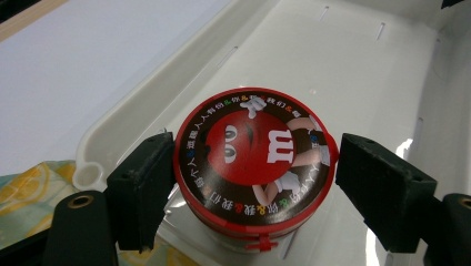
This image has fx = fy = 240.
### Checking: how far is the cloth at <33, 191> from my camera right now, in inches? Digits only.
5.0

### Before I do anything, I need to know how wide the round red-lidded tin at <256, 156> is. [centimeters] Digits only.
5.8

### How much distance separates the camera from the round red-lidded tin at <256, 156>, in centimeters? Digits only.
8.8

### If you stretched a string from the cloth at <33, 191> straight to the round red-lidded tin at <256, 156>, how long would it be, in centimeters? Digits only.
12.4

